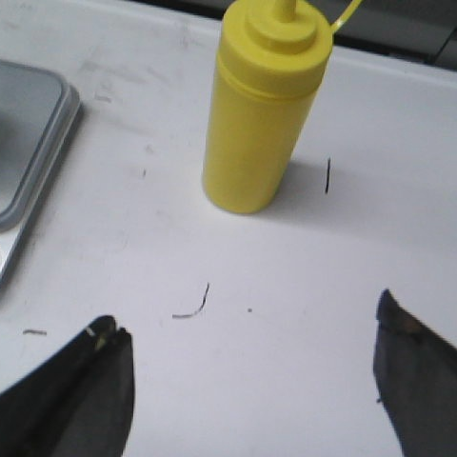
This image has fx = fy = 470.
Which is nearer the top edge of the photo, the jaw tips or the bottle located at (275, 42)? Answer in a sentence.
The bottle located at (275, 42) is nearer the top of the photo than the jaw tips.

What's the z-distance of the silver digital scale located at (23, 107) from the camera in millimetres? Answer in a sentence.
The silver digital scale sits about 355 millimeters away.

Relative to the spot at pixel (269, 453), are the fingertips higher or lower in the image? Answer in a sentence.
The fingertips are higher in the image.

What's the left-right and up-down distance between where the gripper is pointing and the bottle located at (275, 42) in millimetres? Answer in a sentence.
That's 13 millimeters right and 70 millimeters up.

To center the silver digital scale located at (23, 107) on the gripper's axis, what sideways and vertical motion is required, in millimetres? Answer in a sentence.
Go 169 millimeters left and 24 millimeters up.

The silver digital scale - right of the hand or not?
no

